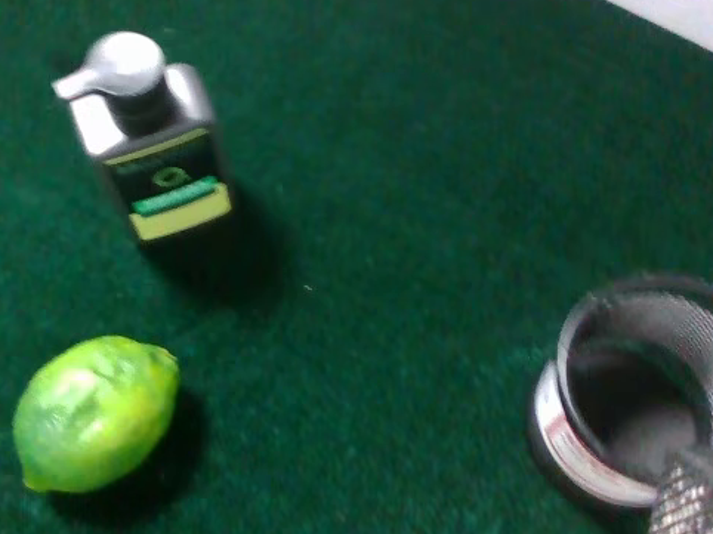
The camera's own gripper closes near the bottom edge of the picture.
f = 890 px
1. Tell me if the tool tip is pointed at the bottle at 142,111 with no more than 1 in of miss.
No.
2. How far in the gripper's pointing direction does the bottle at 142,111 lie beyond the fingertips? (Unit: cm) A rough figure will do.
30 cm forward.
